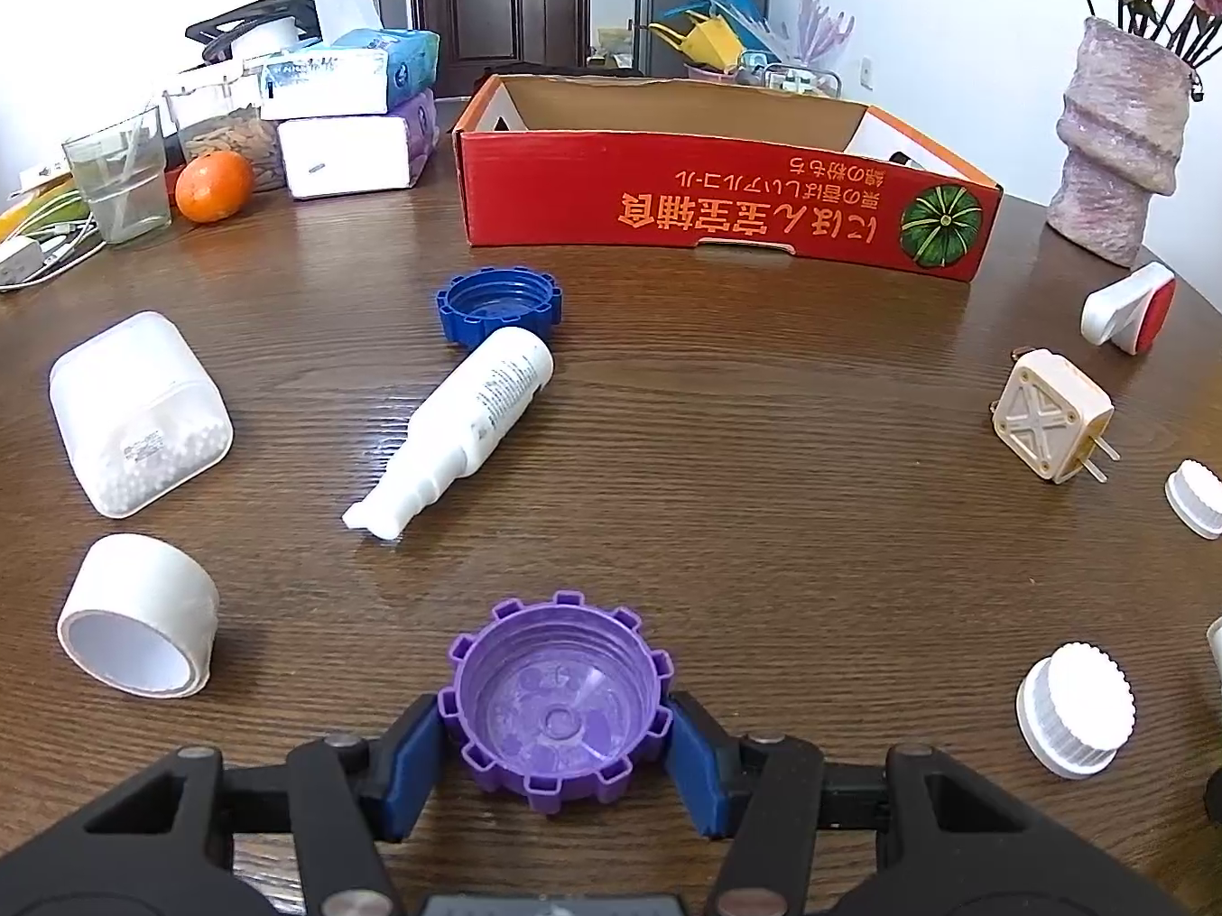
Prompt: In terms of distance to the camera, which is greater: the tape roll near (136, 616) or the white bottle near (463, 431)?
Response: I think the white bottle.

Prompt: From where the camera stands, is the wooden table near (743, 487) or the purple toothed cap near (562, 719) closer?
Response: The purple toothed cap is the nearer one.

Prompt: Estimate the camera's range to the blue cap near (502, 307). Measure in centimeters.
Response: Looks like 29.2 cm.

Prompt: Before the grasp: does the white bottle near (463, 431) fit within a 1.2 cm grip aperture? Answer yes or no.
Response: no

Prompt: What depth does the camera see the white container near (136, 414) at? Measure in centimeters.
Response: 21.0 cm or so.

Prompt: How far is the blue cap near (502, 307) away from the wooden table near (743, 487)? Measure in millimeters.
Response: Just about 140 mm.

